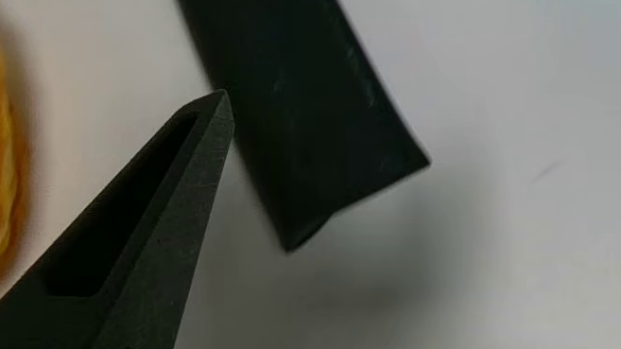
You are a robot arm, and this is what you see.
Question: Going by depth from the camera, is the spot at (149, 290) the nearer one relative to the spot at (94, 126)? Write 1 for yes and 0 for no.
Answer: 1

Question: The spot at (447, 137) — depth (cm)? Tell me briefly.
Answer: Roughly 28.6 centimetres.

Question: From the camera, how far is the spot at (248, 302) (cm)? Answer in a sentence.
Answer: I'd estimate 28.0 centimetres.

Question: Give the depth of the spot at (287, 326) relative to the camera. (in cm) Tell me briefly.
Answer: 27.4 centimetres from the camera.

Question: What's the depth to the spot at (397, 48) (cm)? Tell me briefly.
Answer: 30.5 centimetres, roughly.

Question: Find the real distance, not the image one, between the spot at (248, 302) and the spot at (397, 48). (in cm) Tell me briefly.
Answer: Around 14.0 centimetres, point to point.

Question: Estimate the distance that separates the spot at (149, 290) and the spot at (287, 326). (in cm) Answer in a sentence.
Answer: It's about 19.3 centimetres.

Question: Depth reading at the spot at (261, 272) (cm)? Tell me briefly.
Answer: 28.2 centimetres, roughly.

